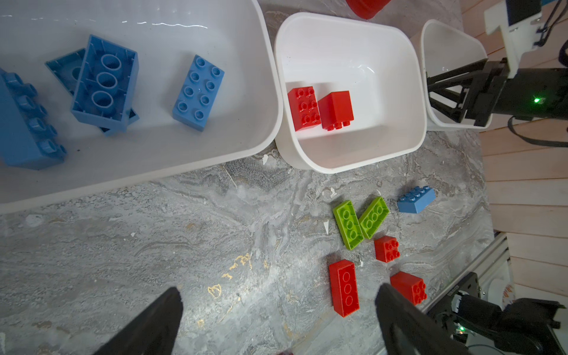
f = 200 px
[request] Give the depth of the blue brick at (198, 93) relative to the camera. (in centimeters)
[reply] roughly 20.1 cm
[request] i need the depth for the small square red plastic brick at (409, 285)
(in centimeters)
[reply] roughly 32.1 cm
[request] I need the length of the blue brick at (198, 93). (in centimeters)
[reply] roughly 6.6 cm
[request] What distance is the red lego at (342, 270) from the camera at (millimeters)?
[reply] roughly 278 mm
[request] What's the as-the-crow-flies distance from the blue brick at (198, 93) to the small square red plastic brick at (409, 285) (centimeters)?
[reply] roughly 39.7 cm
